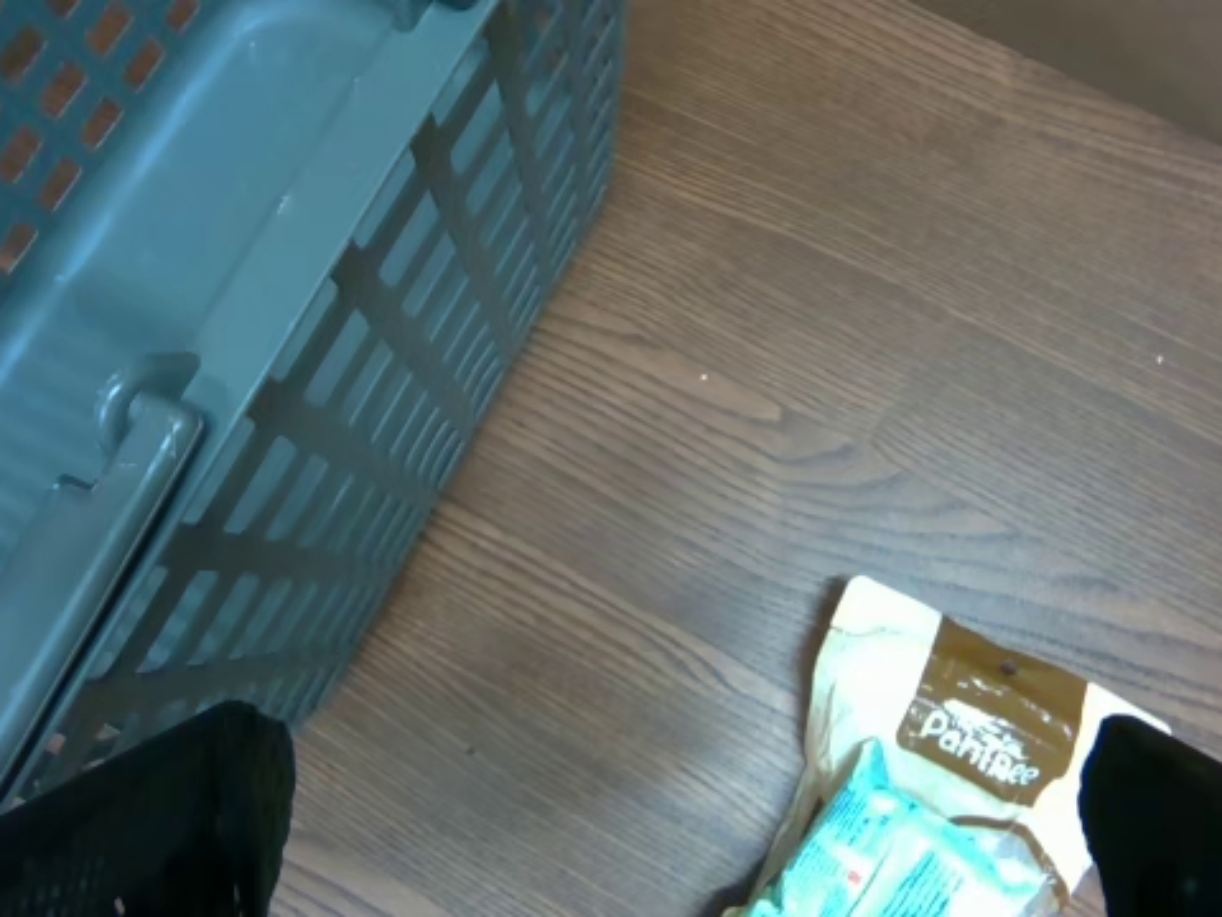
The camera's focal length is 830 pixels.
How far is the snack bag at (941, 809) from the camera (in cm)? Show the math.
Real size ≈ 12.7 cm
Edges: (808, 747), (1083, 875)
Apparent size = √((1083 - 808)² + (875 - 747)²) = 303 px
Depth = focal length × real size / apparent size = 830 × 12.7 / 303 = 34.8 cm
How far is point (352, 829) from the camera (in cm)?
38.1
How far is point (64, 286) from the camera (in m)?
0.41
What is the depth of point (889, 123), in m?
0.46
